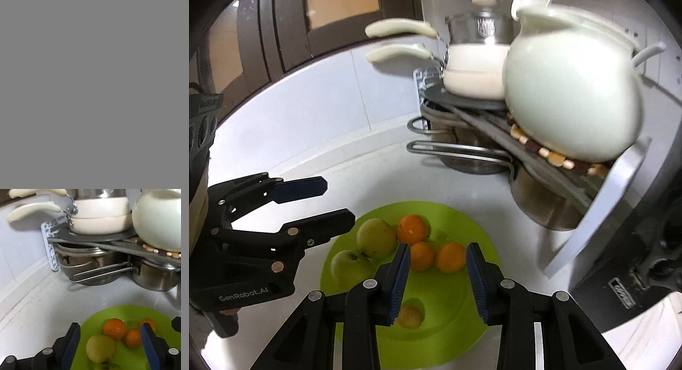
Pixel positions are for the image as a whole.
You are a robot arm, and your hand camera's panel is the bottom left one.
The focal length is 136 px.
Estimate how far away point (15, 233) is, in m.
0.254
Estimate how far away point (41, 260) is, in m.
0.369
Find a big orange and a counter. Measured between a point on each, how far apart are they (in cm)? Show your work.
Big orange: pixel (114, 329), depth ≈ 22.4 cm
Counter: pixel (28, 317), depth ≈ 28.0 cm
Gap across the image ≈ 20.5 cm
Depth gap = 28.0 − 22.4 = 5.6 cm
Straight-line distance = √(gap across the image² + depth gap²) = √(20.5² + 5.6²) = 21.3 cm
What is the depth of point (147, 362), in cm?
20.8
